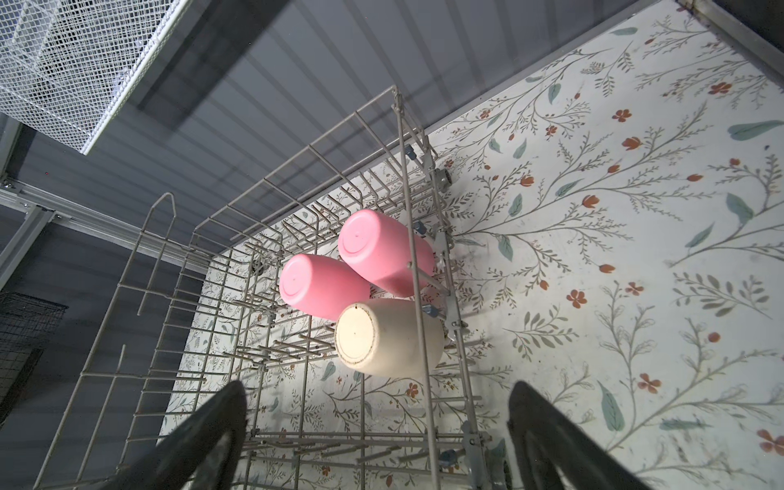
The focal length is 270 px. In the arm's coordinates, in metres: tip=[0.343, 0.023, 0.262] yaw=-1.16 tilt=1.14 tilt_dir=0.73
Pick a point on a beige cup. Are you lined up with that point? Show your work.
Beige cup: at (382, 339)
Going straight down, the gripper lands at: (521, 414)
Gap right in the image: about -0.066 m
Gap up in the image: about 0.048 m
Image right, in the arm's axes = (cos(yaw), sin(yaw)) = (cos(-1.16), sin(-1.16)) = (0.399, -0.917)
Image up, in the arm's axes = (-sin(yaw), cos(yaw)) = (0.917, 0.399)
Move = gap right * image right + gap up * image up = -0.066 * (0.399, -0.917) + 0.048 * (0.917, 0.399) = (0.018, 0.080) m
Goal = tip + move = (0.343, 0.023) + (0.018, 0.080) = (0.361, 0.103) m
Distance to move = sqrt(0.018^2 + 0.080^2) = 0.082 m
Lined up (within 0.02 m)? 0.082 >= 0.02, so no
